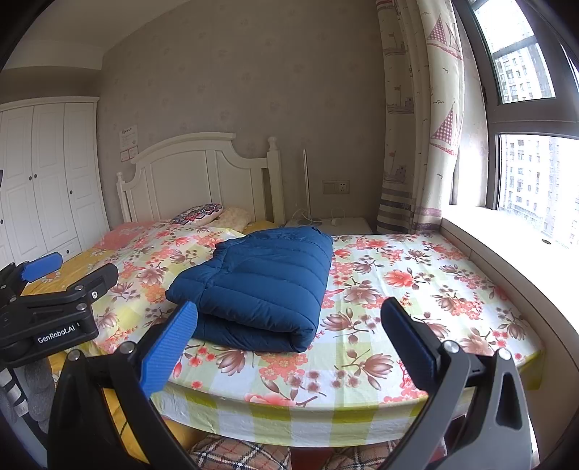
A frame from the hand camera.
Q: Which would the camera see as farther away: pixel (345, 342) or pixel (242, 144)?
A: Pixel (242, 144).
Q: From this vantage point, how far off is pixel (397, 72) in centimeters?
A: 85.1 cm.
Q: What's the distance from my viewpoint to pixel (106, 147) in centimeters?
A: I'd estimate 157.9 cm.
